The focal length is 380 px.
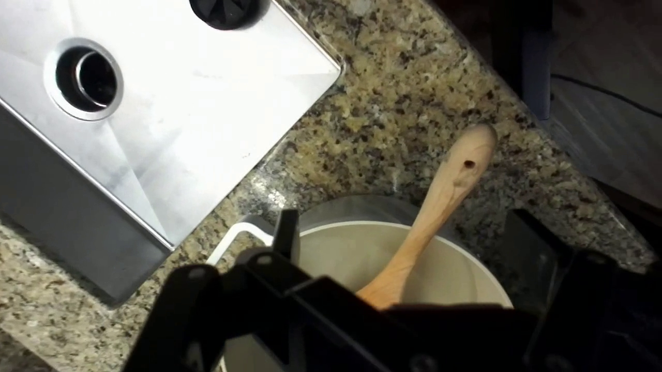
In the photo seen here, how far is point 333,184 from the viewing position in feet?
1.258

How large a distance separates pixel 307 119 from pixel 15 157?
419 millimetres

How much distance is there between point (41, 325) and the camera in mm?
460

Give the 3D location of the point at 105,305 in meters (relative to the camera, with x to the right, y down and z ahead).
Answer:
(-0.269, 0.140, 0.448)

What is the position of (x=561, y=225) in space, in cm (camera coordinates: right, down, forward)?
(22.7, 3.8, 37.7)

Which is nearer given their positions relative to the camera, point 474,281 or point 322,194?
point 474,281

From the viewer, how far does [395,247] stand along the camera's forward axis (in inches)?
14.93

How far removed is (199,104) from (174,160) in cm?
9.3

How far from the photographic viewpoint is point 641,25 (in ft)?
3.481

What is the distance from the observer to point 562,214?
14.73 inches

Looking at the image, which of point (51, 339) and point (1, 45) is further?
point (1, 45)

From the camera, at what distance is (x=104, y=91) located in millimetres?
543

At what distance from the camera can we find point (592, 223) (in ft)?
1.230

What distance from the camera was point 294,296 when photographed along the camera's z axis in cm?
9.2

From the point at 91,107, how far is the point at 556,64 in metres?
1.173

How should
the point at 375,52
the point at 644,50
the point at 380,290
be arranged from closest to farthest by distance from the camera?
the point at 380,290 < the point at 375,52 < the point at 644,50

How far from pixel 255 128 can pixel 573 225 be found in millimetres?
402

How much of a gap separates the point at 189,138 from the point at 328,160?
26.8 centimetres

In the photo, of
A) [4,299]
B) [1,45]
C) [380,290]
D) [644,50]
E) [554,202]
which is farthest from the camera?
[644,50]

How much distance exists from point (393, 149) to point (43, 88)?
0.510 meters

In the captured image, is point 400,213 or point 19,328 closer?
point 400,213

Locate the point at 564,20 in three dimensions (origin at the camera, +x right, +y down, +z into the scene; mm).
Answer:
(653, -471, 1073)

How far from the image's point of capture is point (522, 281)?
1.304ft
